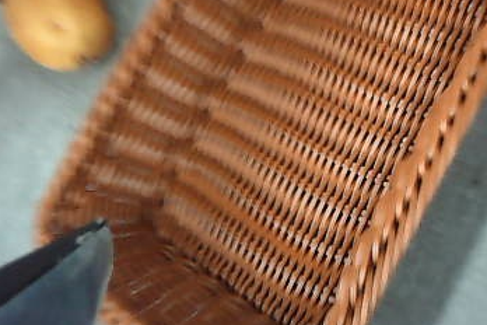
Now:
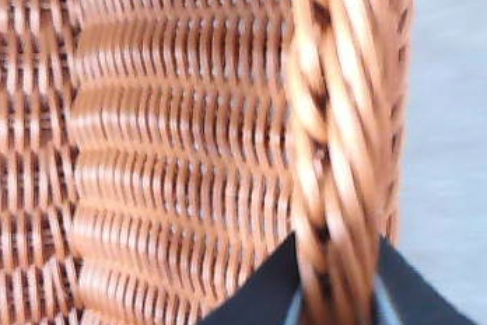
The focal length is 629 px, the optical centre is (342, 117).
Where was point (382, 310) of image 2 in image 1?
moved
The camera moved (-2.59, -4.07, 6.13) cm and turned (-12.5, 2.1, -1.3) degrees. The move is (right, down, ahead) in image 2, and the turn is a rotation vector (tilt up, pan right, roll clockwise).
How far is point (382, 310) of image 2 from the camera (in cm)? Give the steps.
Same point in image 1: it moved, so can't triangulate
Estimated depth ≈ 9.5 cm
